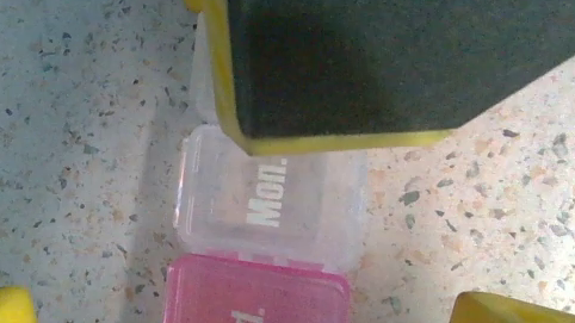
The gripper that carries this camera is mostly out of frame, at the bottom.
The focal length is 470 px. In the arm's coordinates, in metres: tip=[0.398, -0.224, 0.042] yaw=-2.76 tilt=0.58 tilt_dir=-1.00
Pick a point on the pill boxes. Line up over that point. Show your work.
Pill boxes: pixel (264, 206)
Spot straight below the gripper: (243, 309)
Error right in the picture ≈ 0.003 m
Error up in the picture ≈ 0.021 m
Picture right, in the arm's axes = (cos(yaw), sin(yaw)) = (cos(-2.76), sin(-2.76)) = (-0.928, -0.372)
Picture up, in the arm's axes = (-sin(yaw), cos(yaw)) = (0.372, -0.928)
Move = error right × picture right + error up × picture up = 0.003 × (-0.928, -0.372) + 0.021 × (0.372, -0.928) = (0.005, -0.021) m
New position = tip + move = (0.398, -0.224) + (0.005, -0.021) = (0.403, -0.245) m
Length of the move = √(0.005² + (-0.021)²) = 0.022 m
Lined up already (within 0.02 m)? 0.022 ≥ 0.02, so no
